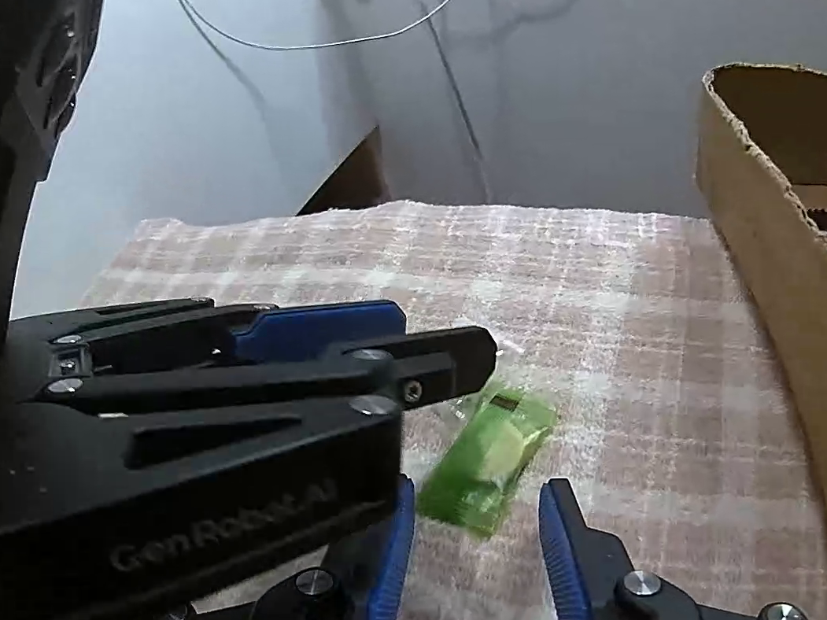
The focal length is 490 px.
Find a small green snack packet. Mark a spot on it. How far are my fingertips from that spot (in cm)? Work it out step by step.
Where the fingertips would meet: pixel (475, 501), depth ≈ 12.9 cm
Small green snack packet: pixel (470, 487), depth ≈ 13.2 cm
Ahead = object depth - fingertip depth = 13.2 - 12.9 = 0.3 cm
Right of the fingertips ≈ -0.1 cm
Down from the fingertips ≈ -0.3 cm
Distance = √(ahead² + right² + down²) = √(0.3² + (-0.1)² + (-0.3)²) = 0.4 cm
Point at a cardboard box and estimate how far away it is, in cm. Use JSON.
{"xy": [789, 138], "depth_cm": 17.0}
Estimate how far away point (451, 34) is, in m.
0.48
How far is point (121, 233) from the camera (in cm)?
29.7
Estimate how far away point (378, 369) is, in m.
0.08
